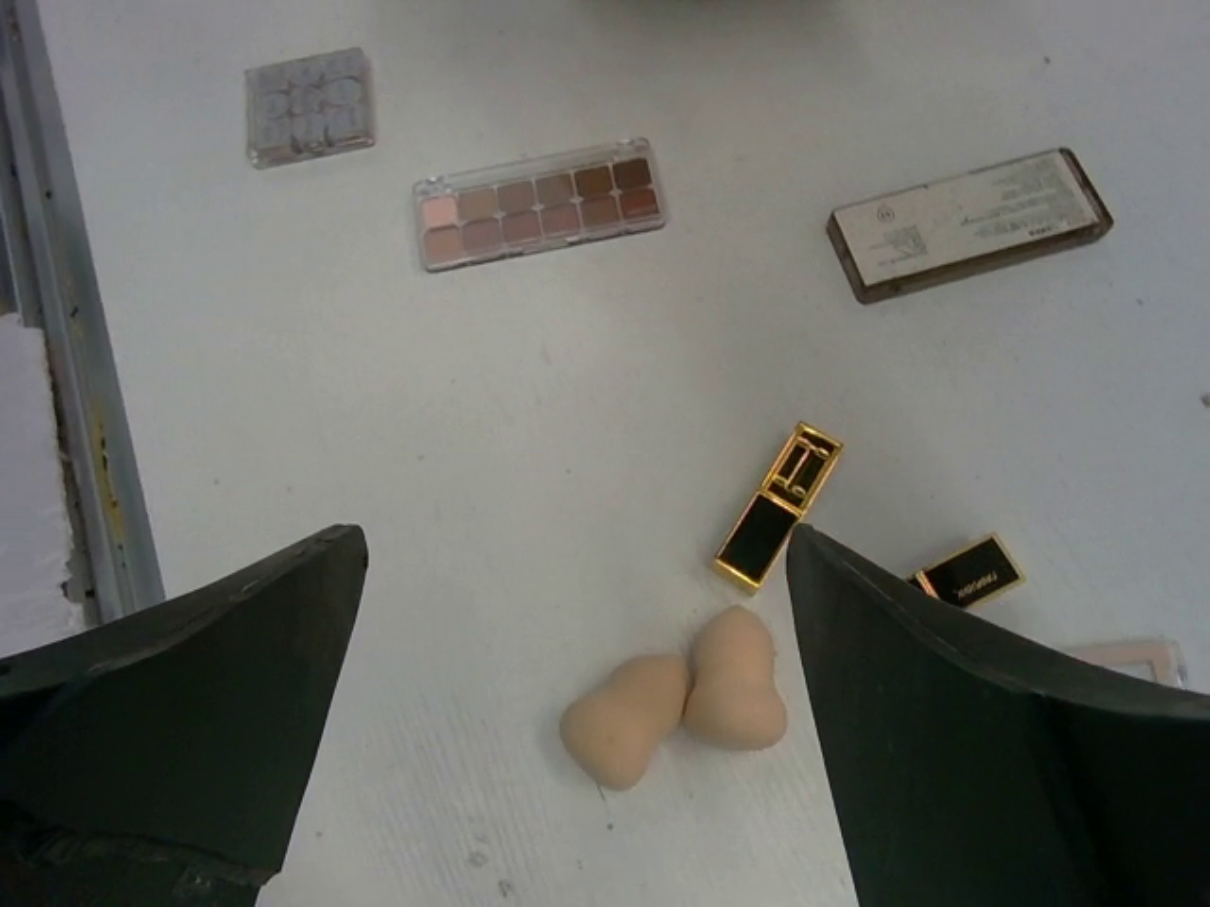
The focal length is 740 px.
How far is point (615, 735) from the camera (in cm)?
27.9
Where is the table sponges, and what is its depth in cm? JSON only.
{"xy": [738, 683], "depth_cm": 28.1}
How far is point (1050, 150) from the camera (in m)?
0.374
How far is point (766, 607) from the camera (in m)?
0.322
